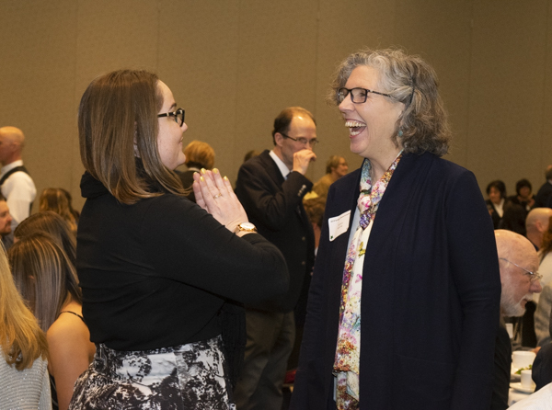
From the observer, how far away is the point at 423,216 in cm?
158

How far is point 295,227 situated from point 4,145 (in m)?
3.07

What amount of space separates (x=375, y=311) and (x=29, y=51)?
6.66 meters

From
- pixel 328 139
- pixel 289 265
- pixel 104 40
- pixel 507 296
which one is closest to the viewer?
pixel 507 296

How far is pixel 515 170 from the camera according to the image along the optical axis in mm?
10031

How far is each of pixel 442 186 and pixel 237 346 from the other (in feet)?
2.24

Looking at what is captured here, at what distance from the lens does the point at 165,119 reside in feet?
5.08

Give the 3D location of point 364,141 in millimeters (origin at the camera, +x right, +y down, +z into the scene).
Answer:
(251, -181, 1733)

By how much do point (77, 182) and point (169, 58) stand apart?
1957 millimetres

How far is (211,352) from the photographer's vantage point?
5.11ft

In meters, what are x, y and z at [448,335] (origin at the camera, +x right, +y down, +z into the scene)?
(0.43, 0.33, 1.55)

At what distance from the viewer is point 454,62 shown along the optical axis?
977 centimetres

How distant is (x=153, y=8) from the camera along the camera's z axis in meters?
7.67

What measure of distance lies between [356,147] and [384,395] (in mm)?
675

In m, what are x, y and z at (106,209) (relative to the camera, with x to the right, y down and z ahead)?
(-0.41, 0.01, 1.47)

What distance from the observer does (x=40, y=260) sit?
221cm

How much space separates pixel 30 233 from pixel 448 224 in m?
1.63

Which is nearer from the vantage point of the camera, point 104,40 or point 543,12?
point 104,40

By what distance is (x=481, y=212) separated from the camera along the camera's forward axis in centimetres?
155

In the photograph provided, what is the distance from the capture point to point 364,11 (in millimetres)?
8953

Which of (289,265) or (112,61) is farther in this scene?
(112,61)

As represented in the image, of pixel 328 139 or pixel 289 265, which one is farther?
pixel 328 139

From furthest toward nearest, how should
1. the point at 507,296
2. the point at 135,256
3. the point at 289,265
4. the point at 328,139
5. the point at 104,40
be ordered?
the point at 328,139, the point at 104,40, the point at 289,265, the point at 507,296, the point at 135,256
